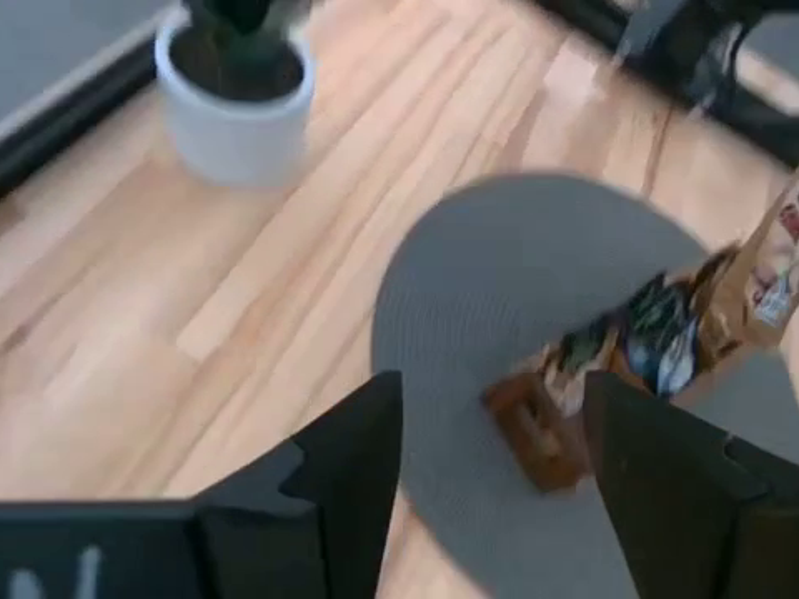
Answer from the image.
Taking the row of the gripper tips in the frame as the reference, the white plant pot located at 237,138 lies above it.
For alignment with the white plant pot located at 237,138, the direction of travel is left.
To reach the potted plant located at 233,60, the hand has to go left.
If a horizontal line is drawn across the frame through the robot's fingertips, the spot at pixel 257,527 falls below it.
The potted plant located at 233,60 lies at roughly 32.1 cm from the camera.
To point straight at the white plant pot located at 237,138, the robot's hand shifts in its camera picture up.
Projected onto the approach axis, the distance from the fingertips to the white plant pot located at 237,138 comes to 25.2 cm.
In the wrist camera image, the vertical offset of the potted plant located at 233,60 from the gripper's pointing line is 8.3 cm up.
